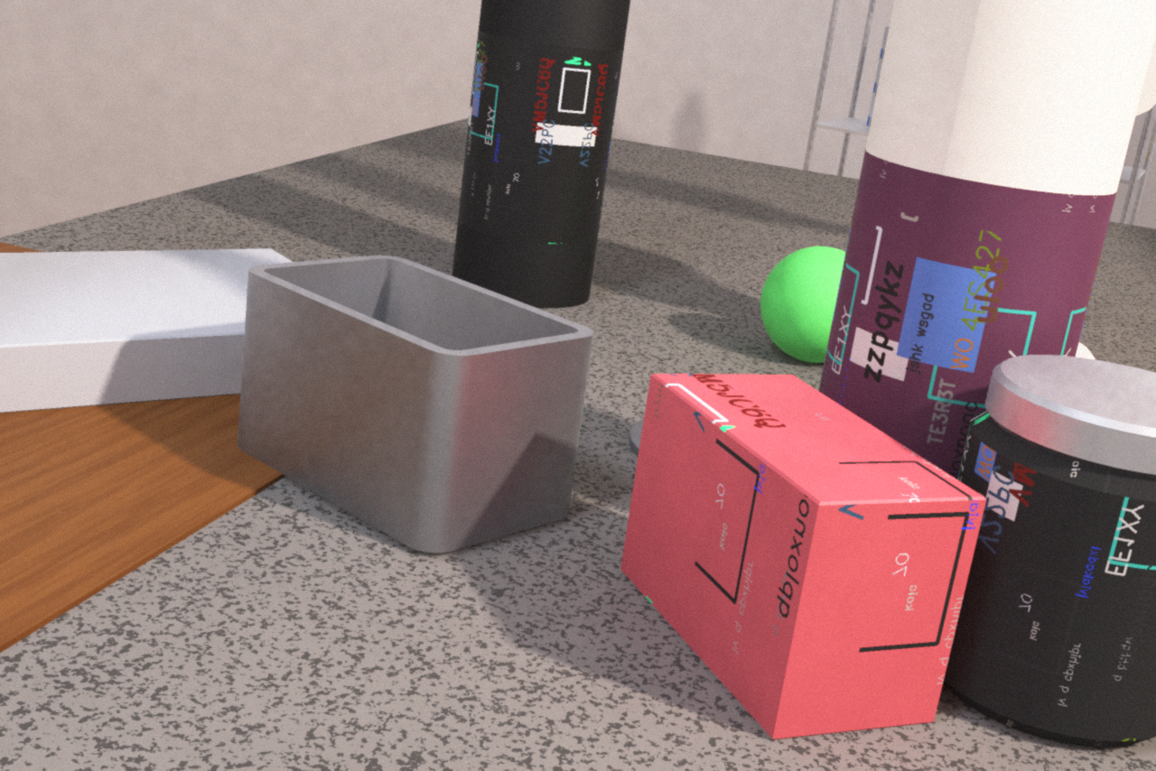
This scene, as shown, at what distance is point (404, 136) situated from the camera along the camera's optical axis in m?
1.439

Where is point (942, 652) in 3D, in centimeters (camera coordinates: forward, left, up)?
(42.1, -11.0, -8.0)

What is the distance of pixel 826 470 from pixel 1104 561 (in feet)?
0.274

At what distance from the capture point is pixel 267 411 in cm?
54.5

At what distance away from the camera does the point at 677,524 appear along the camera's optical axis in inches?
18.26

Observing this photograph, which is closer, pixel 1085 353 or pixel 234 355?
pixel 234 355

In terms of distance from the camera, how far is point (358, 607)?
1.486ft

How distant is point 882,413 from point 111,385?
31.7cm

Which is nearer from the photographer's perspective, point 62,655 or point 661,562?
point 62,655

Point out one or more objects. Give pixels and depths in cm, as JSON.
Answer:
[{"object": "ball", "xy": [802, 301], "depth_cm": 77.6}, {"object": "box", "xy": [798, 551], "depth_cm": 39.5}]

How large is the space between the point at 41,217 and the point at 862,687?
3709 millimetres

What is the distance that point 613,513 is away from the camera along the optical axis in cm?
55.6

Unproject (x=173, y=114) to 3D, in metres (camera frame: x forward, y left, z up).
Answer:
(3.775, 1.088, 0.731)

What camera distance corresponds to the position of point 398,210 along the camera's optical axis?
107.3 centimetres

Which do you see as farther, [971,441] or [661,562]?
[661,562]

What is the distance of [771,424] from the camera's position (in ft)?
1.462

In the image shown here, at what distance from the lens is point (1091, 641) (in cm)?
41.3

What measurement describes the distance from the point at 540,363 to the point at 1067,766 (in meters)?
0.217
